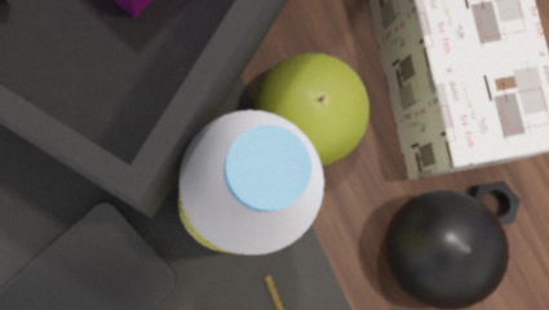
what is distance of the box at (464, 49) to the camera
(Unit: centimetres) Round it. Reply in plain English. Roughly 41 centimeters.
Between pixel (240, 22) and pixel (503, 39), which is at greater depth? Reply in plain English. It would be pixel (503, 39).
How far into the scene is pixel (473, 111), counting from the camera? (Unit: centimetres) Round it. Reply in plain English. Its depth is about 40 centimeters.
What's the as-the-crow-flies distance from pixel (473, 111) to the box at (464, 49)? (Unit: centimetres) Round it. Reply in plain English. About 3 centimeters, straight-line.
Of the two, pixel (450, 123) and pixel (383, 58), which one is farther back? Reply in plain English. Pixel (383, 58), by depth.
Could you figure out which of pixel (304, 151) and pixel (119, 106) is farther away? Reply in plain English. My answer is pixel (119, 106).
